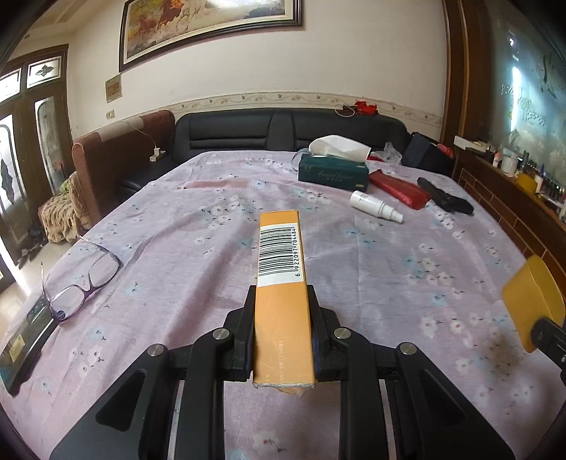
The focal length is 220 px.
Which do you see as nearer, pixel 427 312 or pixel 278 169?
pixel 427 312

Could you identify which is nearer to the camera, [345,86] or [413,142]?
[413,142]

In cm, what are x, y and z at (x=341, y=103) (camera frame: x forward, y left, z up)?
(140.7, -45.3, 101.5)

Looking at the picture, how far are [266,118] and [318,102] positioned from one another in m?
0.443

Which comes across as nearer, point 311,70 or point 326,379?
point 326,379

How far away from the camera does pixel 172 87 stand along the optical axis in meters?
1.477

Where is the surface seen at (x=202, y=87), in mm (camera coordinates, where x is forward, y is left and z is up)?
(1467, 687, 1278)

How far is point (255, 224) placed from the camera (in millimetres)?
324

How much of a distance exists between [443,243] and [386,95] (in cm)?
157.8

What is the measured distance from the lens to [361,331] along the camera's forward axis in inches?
7.14

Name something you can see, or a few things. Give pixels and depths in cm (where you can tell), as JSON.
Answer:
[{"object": "red pouch", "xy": [398, 184], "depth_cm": 43.4}, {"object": "long orange carton", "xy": [281, 280], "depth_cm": 10.1}, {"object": "pink floral cloth", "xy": [198, 226], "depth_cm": 31.7}, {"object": "white spray bottle", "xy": [375, 206], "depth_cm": 34.1}, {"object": "green tissue box", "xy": [333, 173], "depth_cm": 41.4}, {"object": "gold container", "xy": [532, 303]}]

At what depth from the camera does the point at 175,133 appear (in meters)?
1.500

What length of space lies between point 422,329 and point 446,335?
0.105 feet

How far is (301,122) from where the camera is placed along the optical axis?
1.342m

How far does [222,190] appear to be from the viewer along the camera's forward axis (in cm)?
41.9

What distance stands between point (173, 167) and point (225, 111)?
22.98 inches

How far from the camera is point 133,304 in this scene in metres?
0.192

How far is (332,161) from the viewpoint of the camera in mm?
419
